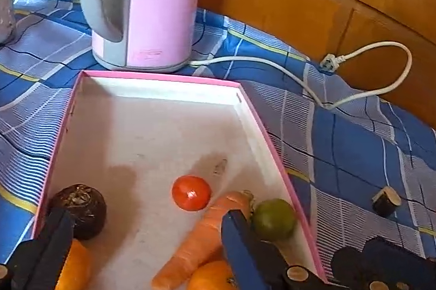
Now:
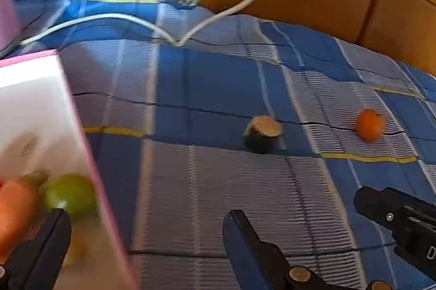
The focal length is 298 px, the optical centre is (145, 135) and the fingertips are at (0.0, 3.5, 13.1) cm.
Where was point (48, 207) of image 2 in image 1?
[263, 227]
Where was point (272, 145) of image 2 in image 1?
[390, 212]
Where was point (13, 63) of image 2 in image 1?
[201, 83]
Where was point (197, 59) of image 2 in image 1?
[341, 125]
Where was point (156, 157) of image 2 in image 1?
[318, 202]
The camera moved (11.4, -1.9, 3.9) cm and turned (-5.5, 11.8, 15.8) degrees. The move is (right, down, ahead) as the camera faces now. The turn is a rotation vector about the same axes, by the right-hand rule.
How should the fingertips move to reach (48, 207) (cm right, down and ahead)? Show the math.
Match in image 1: (263, 227)
Lens distortion: too large to triangulate
Depth ~ 17.9 cm
Right of the camera ~ -6.2 cm
Down from the camera ~ 4.6 cm
From the fingertips = (right, down, depth) - fingertips = (-6.2, 4.6, 17.9) - (0.0, 3.5, 13.1) = (-6.2, 1.1, 4.8) cm
Would closing now pinch that exact spot? no
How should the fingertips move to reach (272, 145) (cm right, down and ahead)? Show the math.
Match in image 1: (390, 212)
Lens distortion: too large to triangulate
Depth ~ 25.6 cm
Right of the camera ~ 11.7 cm
Down from the camera ~ 0.9 cm
From the fingertips = (right, down, depth) - fingertips = (11.7, 0.9, 25.6) - (0.0, 3.5, 13.1) = (11.7, -2.6, 12.5) cm
Would closing now pinch that exact spot? no
